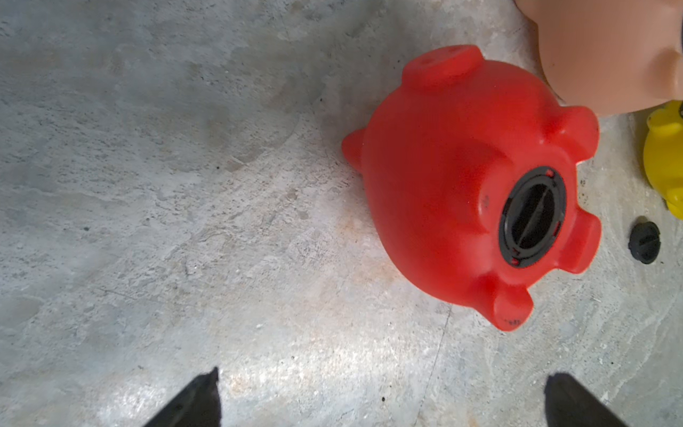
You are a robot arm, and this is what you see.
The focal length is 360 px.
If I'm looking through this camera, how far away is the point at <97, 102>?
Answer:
179 mm
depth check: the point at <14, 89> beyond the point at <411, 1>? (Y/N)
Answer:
N
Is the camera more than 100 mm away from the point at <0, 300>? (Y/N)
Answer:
Y
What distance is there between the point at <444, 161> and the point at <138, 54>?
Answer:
155 mm
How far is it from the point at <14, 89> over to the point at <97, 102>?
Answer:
30 mm
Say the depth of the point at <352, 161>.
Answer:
208 mm
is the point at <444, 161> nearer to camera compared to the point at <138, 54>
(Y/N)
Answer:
Y
